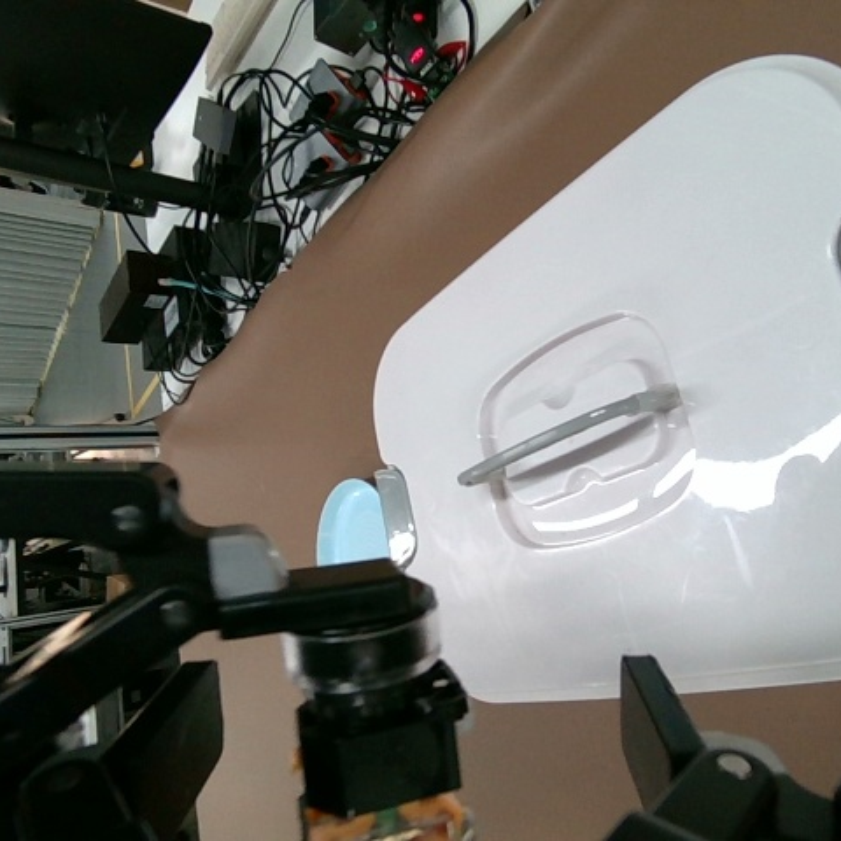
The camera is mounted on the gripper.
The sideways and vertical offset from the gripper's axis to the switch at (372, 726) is 0.4 inches to the left and 0.3 inches down.
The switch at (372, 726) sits 6.1 inches from the camera.
